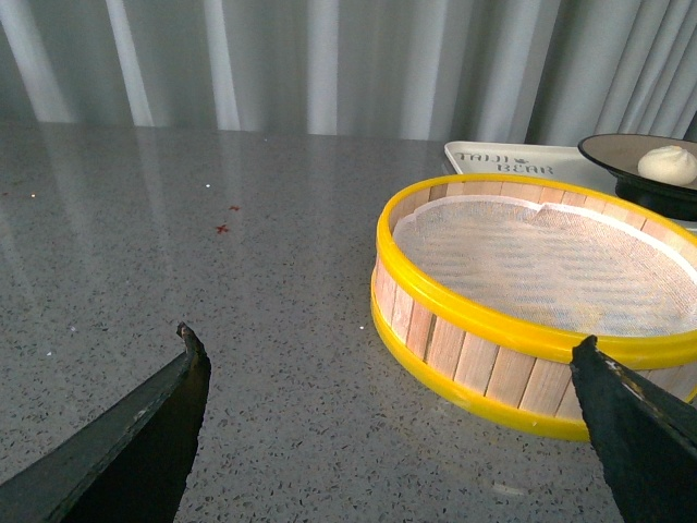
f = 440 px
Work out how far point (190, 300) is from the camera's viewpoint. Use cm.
31.8 centimetres.
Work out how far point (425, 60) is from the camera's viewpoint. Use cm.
63.5 centimetres.
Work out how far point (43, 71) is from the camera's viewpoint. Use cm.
64.7 centimetres.
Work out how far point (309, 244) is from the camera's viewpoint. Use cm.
39.4 centimetres.
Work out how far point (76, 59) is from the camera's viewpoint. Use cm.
66.5 centimetres.
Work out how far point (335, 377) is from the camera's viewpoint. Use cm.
26.0 centimetres.
